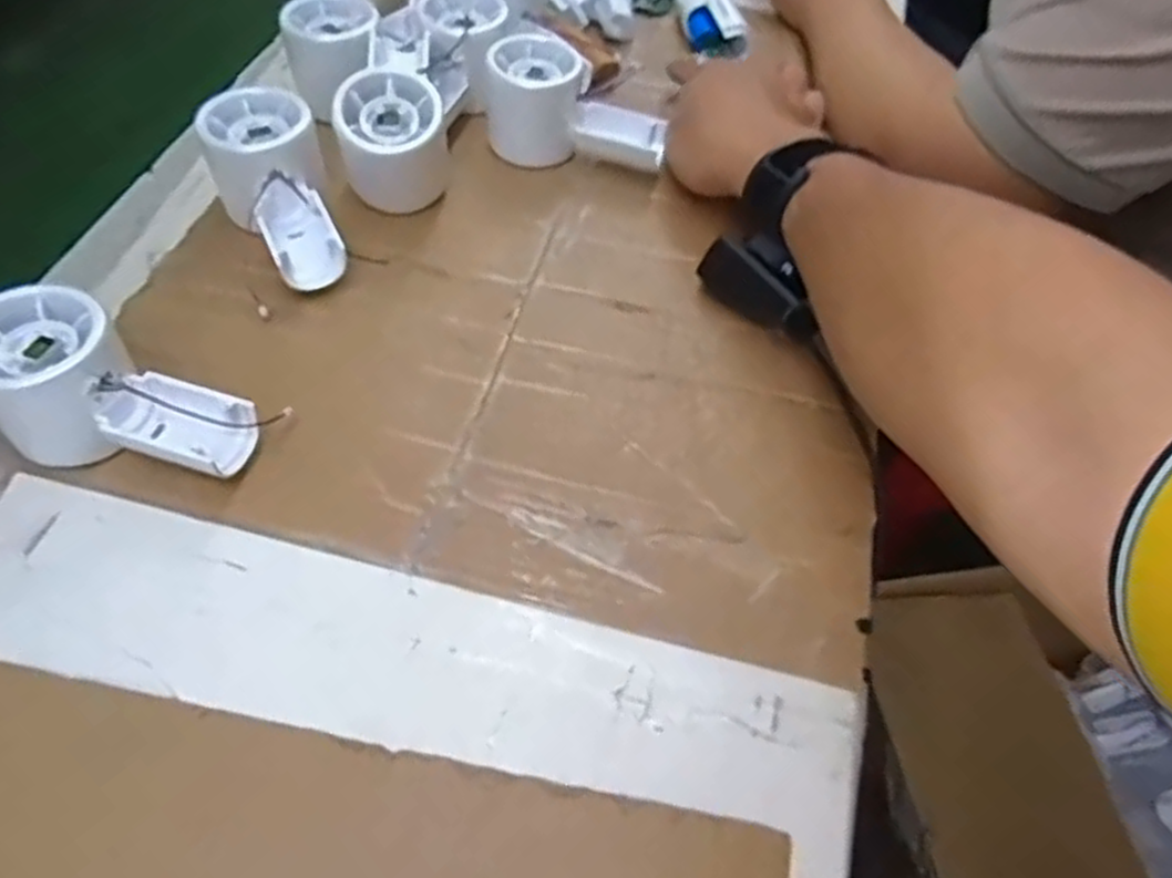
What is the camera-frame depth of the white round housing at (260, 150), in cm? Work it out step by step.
Opposite edges: (207, 101), (253, 228)
True size across the view: about 7.5 cm
Size in pixels = sqrt((253 - 207)^2 + (228 - 101)^2) = 135 px
Focal length: about 860 px
Distance = focal length * true size / size in pixels = 860 * 7.5 / 135 = 47.8 cm
